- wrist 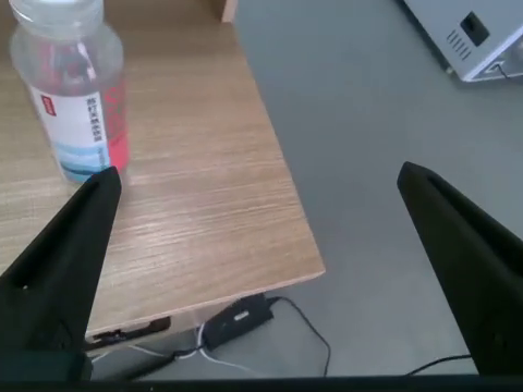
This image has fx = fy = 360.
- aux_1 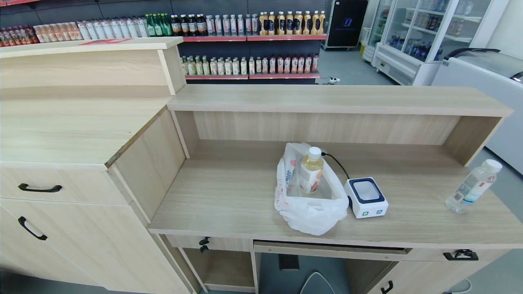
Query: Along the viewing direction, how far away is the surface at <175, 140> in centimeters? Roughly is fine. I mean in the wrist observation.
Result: approximately 37 cm
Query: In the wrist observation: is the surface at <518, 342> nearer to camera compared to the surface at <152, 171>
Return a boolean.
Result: true
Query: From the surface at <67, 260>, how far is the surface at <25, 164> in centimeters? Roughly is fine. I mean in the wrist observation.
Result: approximately 29 cm
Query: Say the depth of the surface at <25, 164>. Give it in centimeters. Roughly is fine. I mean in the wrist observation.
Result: approximately 31 cm
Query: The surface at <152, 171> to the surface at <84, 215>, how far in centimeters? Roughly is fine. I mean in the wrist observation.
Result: approximately 26 cm
